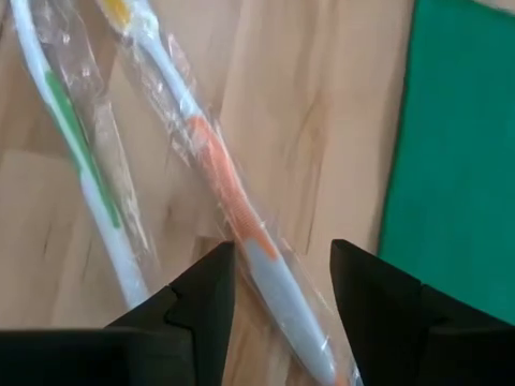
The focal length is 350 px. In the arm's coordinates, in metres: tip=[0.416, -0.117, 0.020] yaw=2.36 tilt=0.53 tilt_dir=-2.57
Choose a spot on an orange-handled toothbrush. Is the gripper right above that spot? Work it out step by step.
Orange-handled toothbrush: pixel (226, 193)
Going straight down, the gripper lands at: (275, 250)
Offset right in the picture: about -0.018 m
Offset up in the picture: about 0.021 m
Picture right, in the arm's axes = (cos(yaw), sin(yaw)) = (cos(2.36), sin(2.36)) = (-0.710, 0.704)
Picture up, in the arm's axes = (-sin(yaw), cos(yaw)) = (-0.704, -0.710)
Move = offset right * picture right + offset up * picture up = -0.018 * (-0.710, 0.704) + 0.021 * (-0.704, -0.710) = (-0.002, -0.028) m
New position = tip + move = (0.416, -0.117) + (-0.002, -0.028) = (0.414, -0.145) m
Distance to move = sqrt((-0.002)^2 + (-0.028)^2) = 0.028 m
Lined up (within 0.02 m)? 0.028 >= 0.02, so no
